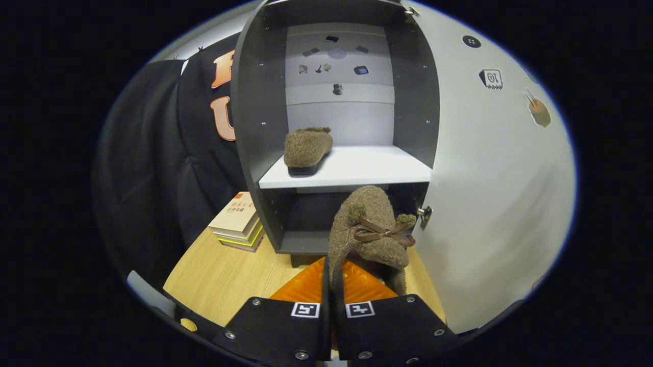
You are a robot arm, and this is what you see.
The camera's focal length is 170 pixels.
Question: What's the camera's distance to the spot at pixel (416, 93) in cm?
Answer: 29.7

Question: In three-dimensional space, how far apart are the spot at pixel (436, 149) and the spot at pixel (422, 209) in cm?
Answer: 13.9

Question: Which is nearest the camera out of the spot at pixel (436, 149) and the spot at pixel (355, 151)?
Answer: spot at pixel (436, 149)

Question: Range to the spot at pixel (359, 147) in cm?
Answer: 48.2

